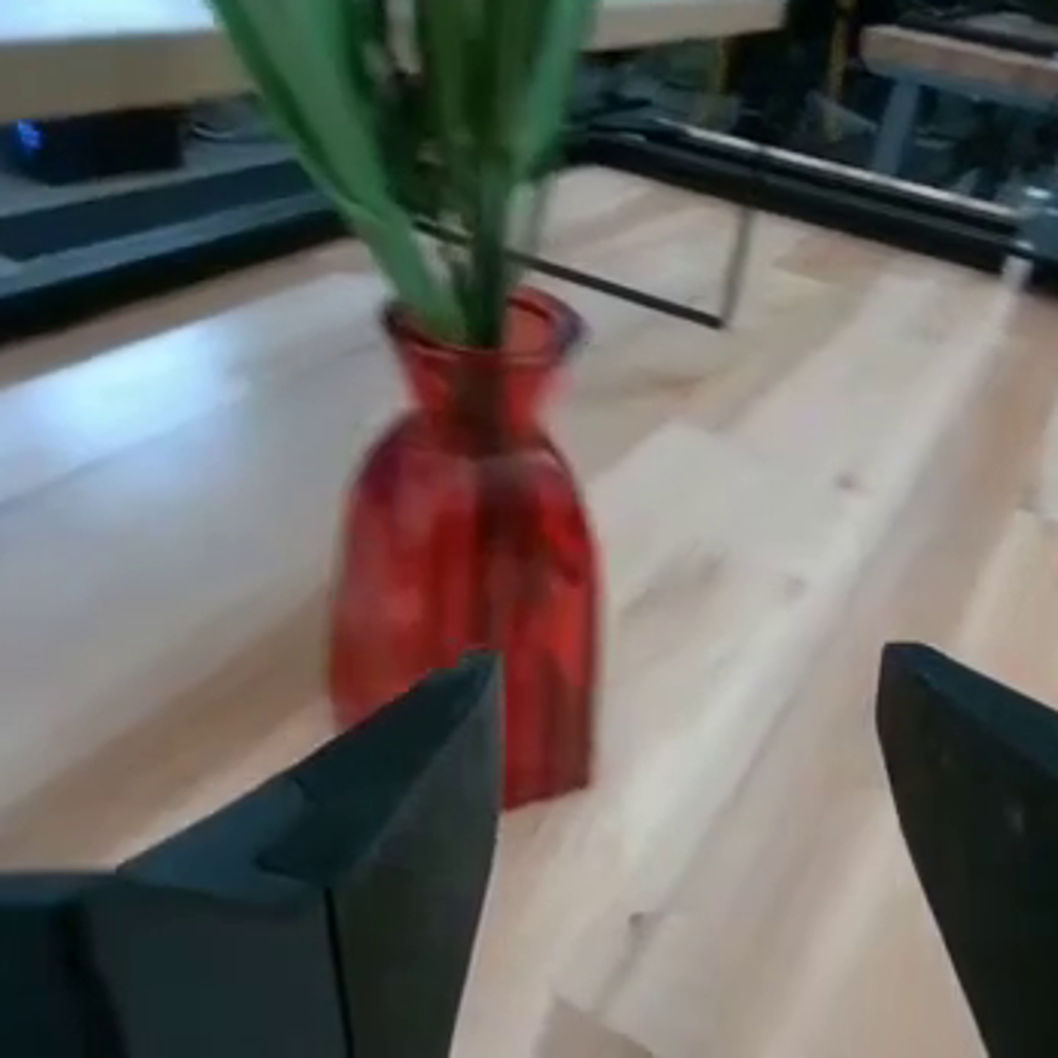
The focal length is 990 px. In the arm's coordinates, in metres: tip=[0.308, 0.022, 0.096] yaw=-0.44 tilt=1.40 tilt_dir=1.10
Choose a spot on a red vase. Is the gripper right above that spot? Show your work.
Red vase: pixel (468, 556)
Spot straight below the gripper: below the image
Offset right in the image ≈ -0.032 m
Offset up in the image ≈ 0.075 m
Image right, in the arm's axes = (cos(yaw), sin(yaw)) = (cos(-0.44), sin(-0.44)) = (0.905, -0.426)
Image up, in the arm's axes = (-sin(yaw), cos(yaw)) = (0.426, 0.905)
Move = offset right · image right + offset up · image up = -0.032 · (0.905, -0.426) + 0.075 · (0.426, 0.905) = (0.003, 0.082) m
Target = tip + move = (0.308, 0.022) + (0.003, 0.082) = (0.311, 0.104) m
Length of the move = √(0.003² + 0.082²) = 0.082 m
Lined up (within 0.02 m)? 0.082 ≥ 0.02, so no
